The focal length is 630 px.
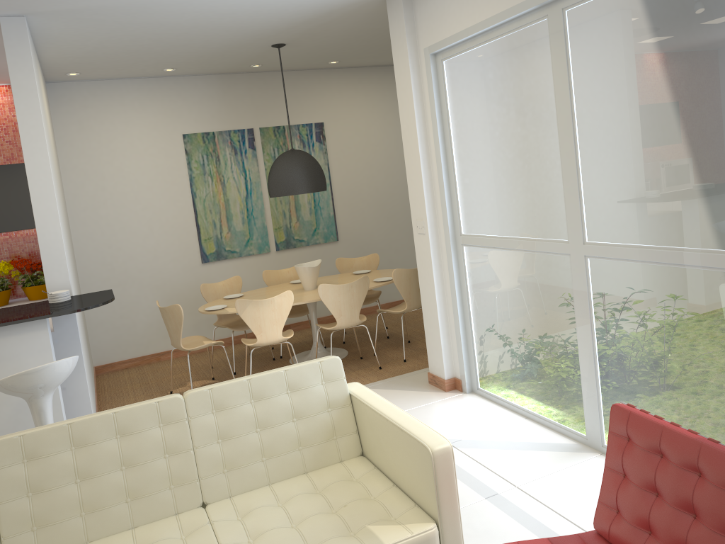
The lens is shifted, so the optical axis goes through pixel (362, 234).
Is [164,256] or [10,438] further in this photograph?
[164,256]

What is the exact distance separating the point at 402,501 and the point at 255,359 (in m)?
4.33

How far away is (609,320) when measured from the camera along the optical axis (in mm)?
3538

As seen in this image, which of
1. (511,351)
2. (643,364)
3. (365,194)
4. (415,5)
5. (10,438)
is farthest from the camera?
(365,194)

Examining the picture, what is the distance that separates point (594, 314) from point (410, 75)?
7.52ft

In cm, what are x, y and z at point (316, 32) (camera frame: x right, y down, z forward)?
(-44, -191, 592)

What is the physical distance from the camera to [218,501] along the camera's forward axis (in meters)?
2.81

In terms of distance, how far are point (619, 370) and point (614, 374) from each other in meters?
0.05

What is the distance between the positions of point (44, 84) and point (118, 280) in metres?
2.19

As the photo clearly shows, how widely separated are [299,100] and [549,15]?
4.55m

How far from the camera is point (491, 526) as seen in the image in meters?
3.13

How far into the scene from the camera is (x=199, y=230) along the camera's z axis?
23.9 ft

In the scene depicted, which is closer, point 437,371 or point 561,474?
point 561,474

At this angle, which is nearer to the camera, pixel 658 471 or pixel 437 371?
pixel 658 471

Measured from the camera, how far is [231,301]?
630 centimetres

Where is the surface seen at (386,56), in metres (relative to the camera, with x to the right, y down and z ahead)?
(0.29, -2.15, 7.56)

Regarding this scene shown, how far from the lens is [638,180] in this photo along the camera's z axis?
3.21 meters

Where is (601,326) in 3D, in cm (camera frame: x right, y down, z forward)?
(137, 53, 361)

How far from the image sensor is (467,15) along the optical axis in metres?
4.21

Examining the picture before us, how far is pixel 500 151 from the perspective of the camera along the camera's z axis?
13.8ft

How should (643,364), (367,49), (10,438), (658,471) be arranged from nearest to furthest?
(658,471) → (10,438) → (643,364) → (367,49)

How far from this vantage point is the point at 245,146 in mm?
7462

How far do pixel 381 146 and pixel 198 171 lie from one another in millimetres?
2381
